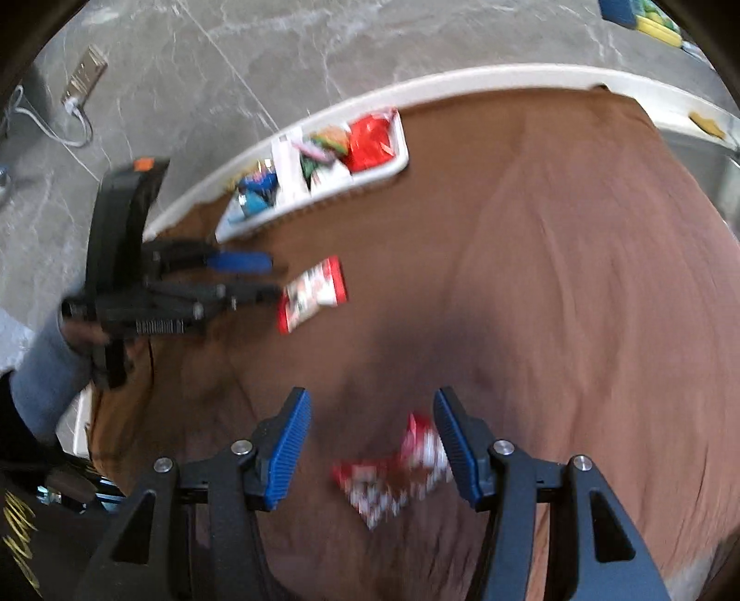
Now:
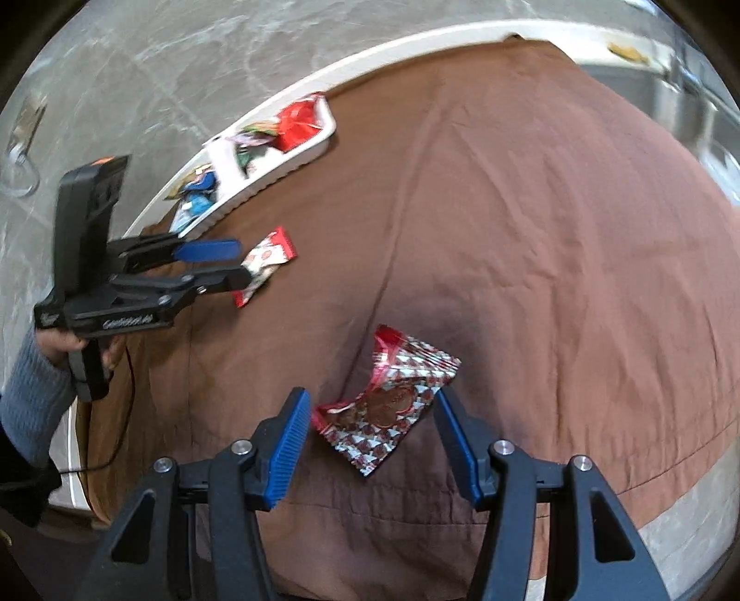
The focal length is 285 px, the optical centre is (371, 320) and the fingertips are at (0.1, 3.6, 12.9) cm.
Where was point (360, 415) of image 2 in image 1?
[378, 477]
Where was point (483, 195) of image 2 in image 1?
[543, 283]
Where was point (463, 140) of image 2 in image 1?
[536, 208]
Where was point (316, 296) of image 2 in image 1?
[359, 345]
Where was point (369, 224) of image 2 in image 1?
[426, 283]
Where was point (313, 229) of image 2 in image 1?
[369, 269]
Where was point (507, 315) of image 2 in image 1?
[530, 418]
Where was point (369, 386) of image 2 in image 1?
[392, 456]
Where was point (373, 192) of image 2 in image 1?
[435, 242]
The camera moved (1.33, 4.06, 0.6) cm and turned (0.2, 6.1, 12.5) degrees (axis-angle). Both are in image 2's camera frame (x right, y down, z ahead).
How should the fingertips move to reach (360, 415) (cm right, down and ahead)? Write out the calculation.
Match in image 1: (378, 477)
Lens distortion: too large to triangulate
Estimated depth ≈ 13.1 cm
Right of the camera ≈ -0.5 cm
Down from the camera ≈ 4.6 cm
Offset = (right, down, depth) - fingertips = (-0.5, 4.6, 13.1) - (0.1, 3.6, 12.9) = (-0.6, 1.0, 0.2) cm
If I closed now, would that point be between the fingertips? yes
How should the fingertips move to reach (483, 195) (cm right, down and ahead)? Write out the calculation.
Match in image 1: (543, 283)
Lens distortion: too large to triangulate
Estimated depth ≈ 17.9 cm
Right of the camera ≈ 8.1 cm
Down from the camera ≈ -9.0 cm
Offset = (right, down, depth) - fingertips = (8.1, -9.0, 17.9) - (0.1, 3.6, 12.9) = (8.0, -12.6, 5.0) cm
If I closed now, would that point be between the fingertips? no
